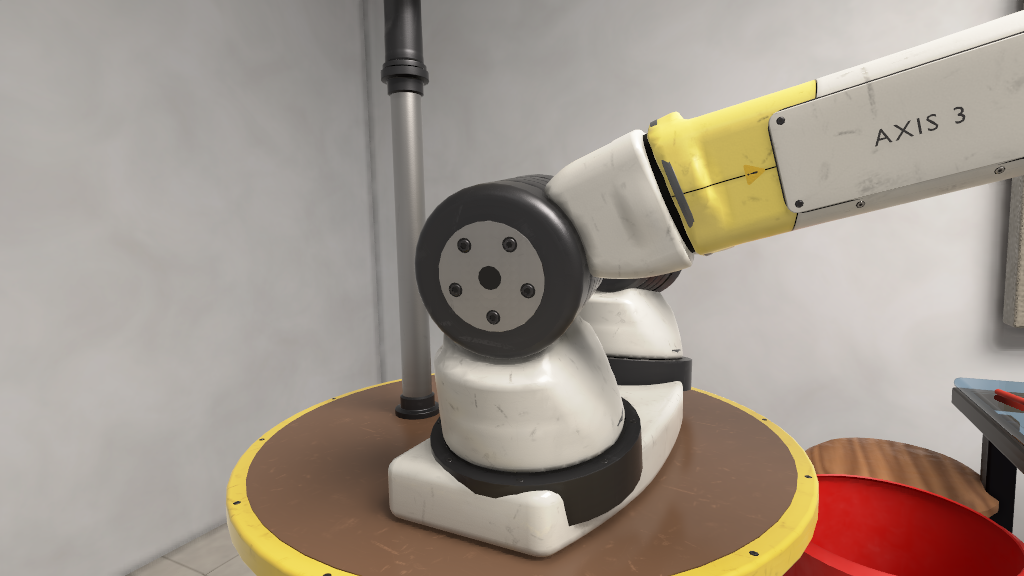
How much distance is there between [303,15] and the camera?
94.25 inches

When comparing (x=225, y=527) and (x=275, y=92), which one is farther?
(x=275, y=92)

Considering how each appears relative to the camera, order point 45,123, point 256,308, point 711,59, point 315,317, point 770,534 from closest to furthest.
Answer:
point 770,534 → point 45,123 → point 711,59 → point 256,308 → point 315,317

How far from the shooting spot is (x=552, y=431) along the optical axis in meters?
0.348

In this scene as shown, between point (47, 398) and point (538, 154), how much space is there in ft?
6.401

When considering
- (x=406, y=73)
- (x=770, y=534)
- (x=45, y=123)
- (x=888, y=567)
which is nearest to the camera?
(x=770, y=534)

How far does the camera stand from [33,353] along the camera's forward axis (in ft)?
5.085

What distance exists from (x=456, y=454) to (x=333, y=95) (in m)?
2.565

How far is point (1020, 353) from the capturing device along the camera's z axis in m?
1.682

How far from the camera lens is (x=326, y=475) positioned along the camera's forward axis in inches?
18.88

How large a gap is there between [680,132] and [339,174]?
2544 mm

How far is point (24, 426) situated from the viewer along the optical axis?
153.5 centimetres

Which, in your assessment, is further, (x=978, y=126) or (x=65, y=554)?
(x=65, y=554)

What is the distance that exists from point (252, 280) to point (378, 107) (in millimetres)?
1138

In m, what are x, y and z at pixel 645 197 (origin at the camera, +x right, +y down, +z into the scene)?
(0.078, -0.053, 0.307)

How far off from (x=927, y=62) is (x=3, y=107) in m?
2.082

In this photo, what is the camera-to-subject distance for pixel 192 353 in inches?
77.64

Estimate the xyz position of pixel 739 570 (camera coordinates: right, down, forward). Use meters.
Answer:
(0.146, 0.181, 0.335)

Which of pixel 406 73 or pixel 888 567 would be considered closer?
pixel 406 73

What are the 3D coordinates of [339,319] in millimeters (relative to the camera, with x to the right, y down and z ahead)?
(-866, 158, 2630)

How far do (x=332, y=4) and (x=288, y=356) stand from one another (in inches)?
66.98

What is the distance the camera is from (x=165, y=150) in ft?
6.135

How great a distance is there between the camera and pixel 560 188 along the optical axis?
325mm
